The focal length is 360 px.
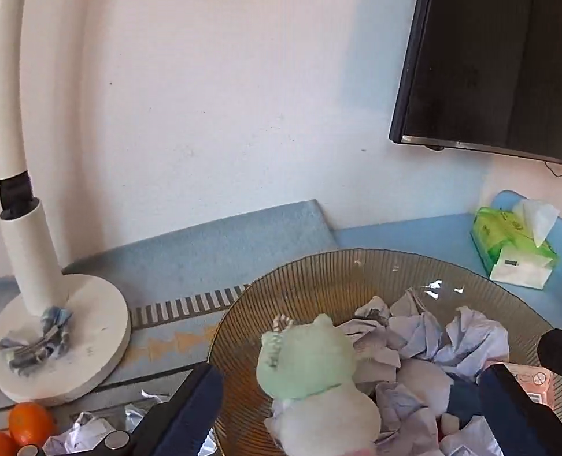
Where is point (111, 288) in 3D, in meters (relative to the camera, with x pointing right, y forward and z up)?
(-0.173, 0.326, -0.055)

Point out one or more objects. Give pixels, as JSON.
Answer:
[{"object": "ribbed amber glass bowl", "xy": [259, 324]}]

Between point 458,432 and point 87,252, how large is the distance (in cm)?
39.8

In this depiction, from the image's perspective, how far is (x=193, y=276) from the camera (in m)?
0.377

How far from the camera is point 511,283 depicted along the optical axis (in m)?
0.409

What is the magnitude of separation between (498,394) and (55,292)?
1.150 feet

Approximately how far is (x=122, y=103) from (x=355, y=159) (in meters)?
0.295

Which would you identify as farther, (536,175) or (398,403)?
(536,175)

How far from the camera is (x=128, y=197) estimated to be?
1.190 feet

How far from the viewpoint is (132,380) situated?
0.841ft

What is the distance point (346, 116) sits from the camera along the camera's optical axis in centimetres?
42.1

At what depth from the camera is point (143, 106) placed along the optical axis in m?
0.326

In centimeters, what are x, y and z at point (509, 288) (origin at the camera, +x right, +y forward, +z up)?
(30.6, 40.5, -7.7)

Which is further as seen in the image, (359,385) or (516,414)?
(359,385)

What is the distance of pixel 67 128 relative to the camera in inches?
11.79

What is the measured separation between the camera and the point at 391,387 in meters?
0.210

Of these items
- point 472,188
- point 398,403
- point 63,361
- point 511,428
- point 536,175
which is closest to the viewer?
point 511,428

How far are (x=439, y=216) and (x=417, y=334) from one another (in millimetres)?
392
